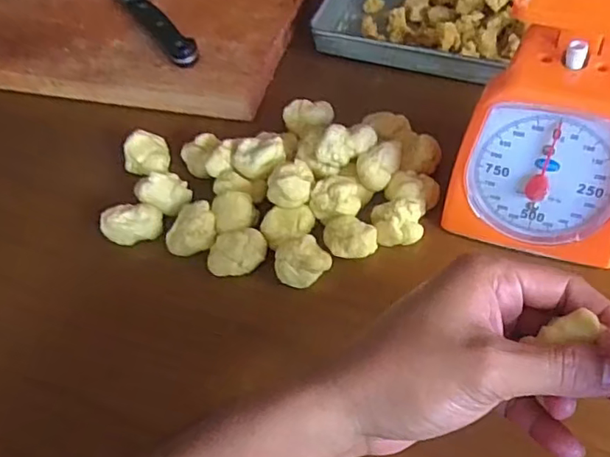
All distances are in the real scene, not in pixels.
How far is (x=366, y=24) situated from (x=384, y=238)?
0.249 metres

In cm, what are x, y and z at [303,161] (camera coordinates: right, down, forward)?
(0.2, -4.7, 43.1)

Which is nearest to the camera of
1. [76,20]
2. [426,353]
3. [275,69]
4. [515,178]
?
[426,353]

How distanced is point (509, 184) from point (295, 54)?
0.273 metres

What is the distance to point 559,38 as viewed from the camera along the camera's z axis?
335 mm

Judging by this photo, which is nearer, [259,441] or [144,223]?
[259,441]

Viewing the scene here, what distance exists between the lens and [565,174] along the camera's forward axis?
1.114ft

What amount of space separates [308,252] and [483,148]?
0.135m

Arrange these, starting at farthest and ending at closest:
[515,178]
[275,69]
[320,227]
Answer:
[275,69]
[320,227]
[515,178]

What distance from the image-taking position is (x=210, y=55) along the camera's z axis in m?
0.538

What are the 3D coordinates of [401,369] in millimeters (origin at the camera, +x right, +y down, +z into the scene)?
(40, 57, 214)

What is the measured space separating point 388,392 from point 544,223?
8.35 inches

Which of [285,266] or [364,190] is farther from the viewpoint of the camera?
[364,190]

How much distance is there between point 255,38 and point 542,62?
294 millimetres

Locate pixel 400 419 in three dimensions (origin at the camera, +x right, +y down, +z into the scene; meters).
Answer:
(0.040, 0.079, 0.215)

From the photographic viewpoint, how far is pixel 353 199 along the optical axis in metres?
0.404

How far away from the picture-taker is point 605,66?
0.322 m

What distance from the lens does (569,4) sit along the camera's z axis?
0.298 metres

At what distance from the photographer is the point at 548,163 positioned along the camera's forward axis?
1.114ft

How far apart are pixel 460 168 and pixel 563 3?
0.110 meters

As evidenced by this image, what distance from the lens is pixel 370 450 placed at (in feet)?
0.817

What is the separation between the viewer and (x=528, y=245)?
374mm
